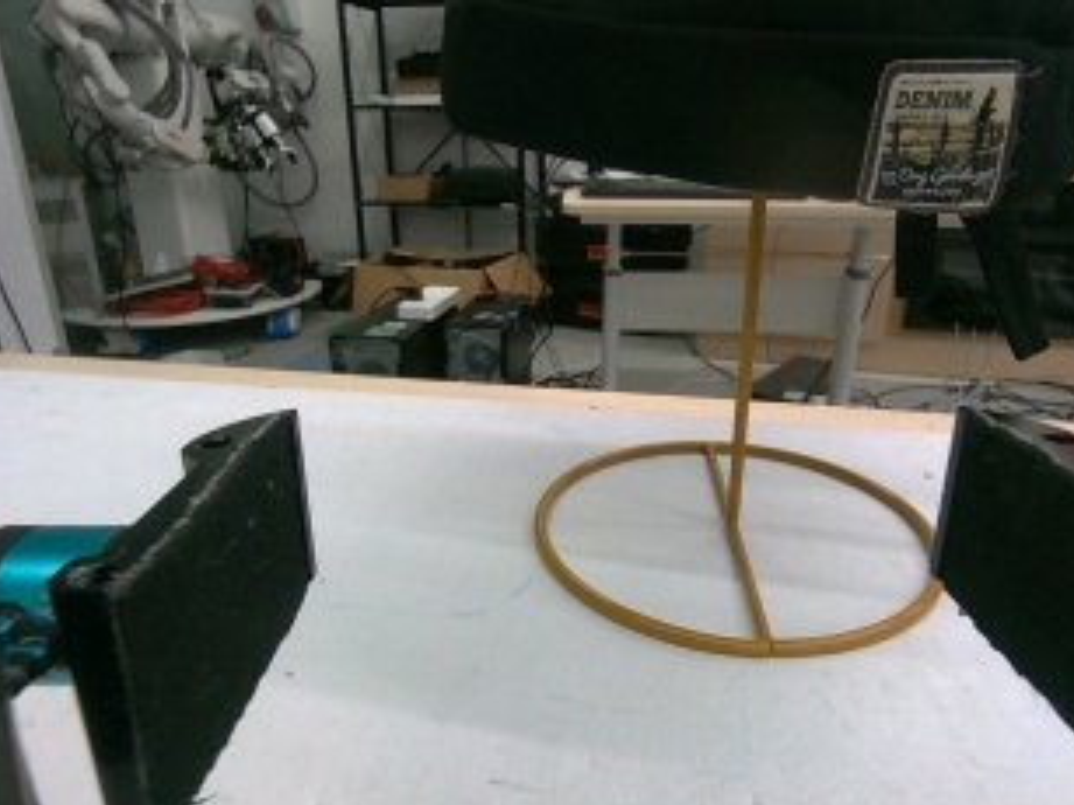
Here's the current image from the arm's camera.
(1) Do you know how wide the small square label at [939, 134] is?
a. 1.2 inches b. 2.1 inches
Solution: a.
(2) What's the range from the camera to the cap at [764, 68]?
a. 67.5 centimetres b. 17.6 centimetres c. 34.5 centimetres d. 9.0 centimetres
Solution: b.
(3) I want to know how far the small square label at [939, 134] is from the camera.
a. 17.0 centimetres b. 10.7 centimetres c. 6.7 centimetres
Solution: a.
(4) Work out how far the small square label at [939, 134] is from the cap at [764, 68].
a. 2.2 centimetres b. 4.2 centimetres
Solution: b.
